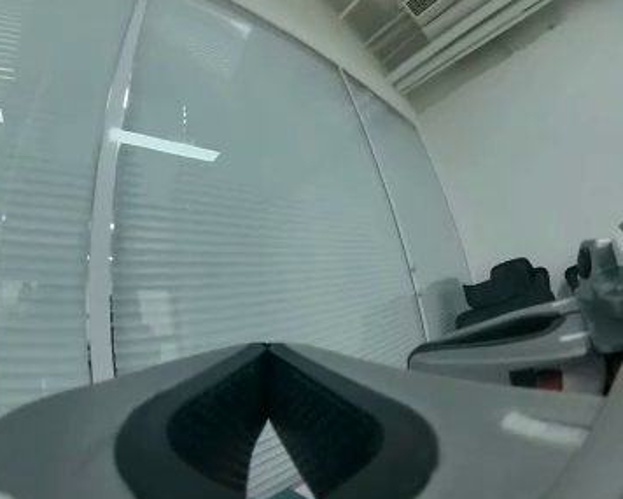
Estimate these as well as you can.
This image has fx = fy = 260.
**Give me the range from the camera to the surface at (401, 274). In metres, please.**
1.003 m

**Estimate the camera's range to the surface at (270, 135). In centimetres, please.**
68.8 cm

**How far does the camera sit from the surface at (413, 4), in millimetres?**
1377 mm

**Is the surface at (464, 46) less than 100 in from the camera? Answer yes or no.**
yes

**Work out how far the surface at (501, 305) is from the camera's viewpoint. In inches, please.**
44.6 in

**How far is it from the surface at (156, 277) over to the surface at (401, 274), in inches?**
33.5 in

